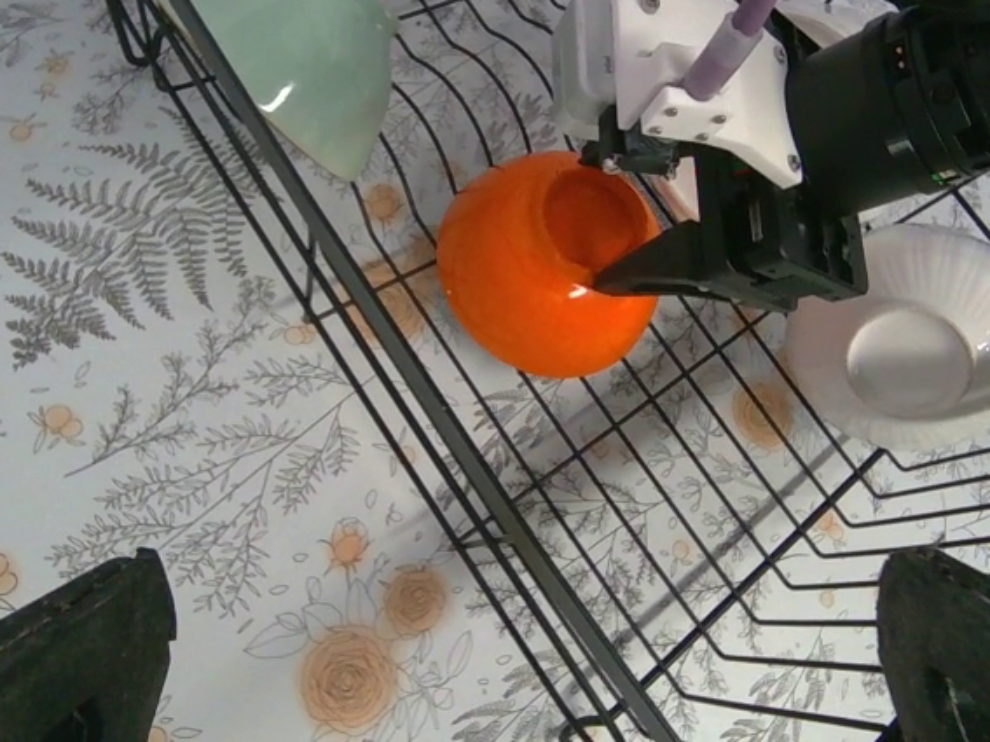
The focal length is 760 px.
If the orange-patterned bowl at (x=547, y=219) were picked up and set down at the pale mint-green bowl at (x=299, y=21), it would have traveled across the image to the left.
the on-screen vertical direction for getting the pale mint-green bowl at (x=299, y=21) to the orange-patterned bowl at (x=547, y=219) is down
